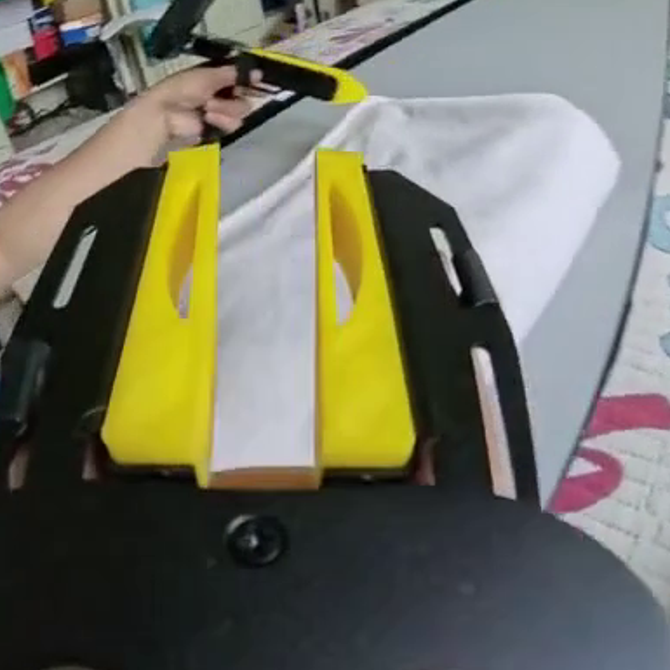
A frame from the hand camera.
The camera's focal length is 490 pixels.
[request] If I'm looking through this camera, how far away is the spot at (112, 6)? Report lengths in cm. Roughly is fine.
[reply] 231
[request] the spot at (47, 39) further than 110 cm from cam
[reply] yes
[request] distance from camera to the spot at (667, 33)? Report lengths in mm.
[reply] 687
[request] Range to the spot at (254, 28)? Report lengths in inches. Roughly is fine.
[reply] 121
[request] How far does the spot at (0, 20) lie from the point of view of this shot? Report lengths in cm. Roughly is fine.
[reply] 206
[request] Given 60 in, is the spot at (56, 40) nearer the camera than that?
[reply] no
